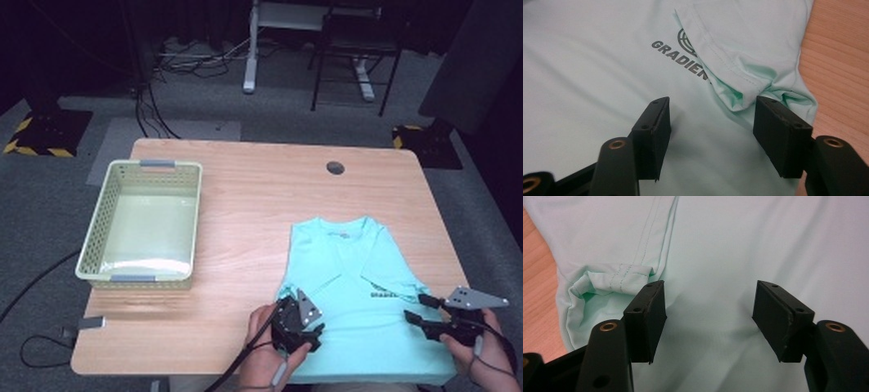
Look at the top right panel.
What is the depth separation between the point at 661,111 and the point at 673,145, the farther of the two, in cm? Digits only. 2.3
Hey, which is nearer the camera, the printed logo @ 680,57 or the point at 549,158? point at 549,158
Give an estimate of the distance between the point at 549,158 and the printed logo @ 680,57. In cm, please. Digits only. 10.5
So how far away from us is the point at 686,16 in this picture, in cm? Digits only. 16.3
